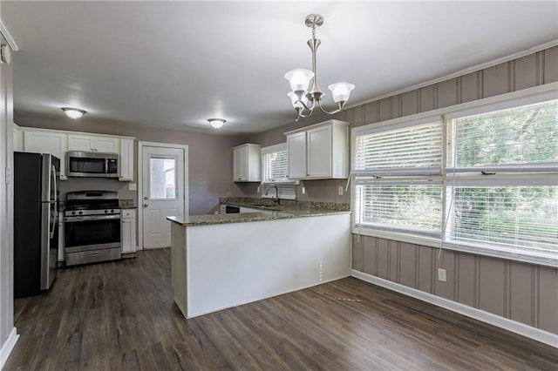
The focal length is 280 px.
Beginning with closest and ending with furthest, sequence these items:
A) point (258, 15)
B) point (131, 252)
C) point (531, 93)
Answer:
point (258, 15)
point (531, 93)
point (131, 252)

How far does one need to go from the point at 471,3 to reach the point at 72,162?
5.32 m

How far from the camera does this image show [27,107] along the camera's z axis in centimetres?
400

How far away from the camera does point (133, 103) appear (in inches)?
152

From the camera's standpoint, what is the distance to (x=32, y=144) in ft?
14.0

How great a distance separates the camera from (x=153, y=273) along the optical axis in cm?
398

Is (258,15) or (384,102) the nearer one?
(258,15)

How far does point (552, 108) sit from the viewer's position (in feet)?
7.42

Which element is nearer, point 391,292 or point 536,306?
point 536,306

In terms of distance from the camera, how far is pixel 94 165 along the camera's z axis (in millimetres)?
4707

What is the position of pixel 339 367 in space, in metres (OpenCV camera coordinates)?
(0.42, 1.27, 1.97)

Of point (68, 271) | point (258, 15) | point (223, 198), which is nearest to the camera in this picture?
point (258, 15)

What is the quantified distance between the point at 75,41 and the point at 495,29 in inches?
125

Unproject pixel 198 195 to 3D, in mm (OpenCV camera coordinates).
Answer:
(-1716, 213, 6031)

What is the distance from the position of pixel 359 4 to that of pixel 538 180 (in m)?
2.02

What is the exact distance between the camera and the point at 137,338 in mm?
2332

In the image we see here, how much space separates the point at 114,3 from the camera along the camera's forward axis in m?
1.76

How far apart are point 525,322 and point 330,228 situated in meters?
2.02

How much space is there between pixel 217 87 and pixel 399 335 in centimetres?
307

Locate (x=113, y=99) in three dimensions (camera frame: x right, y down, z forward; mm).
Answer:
(-2156, -1121, 3699)

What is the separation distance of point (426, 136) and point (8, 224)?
3.90m

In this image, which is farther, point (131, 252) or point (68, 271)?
point (131, 252)

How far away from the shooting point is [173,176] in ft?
18.9
